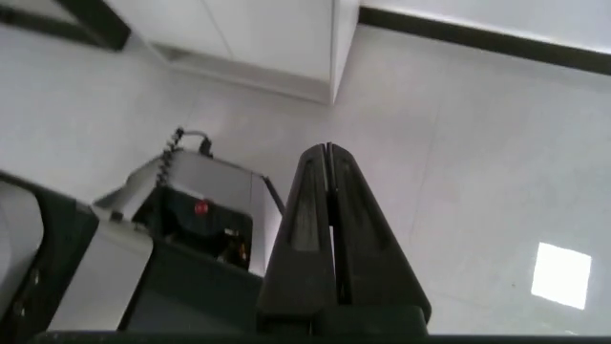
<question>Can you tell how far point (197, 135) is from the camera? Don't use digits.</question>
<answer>one hundred two centimetres</answer>
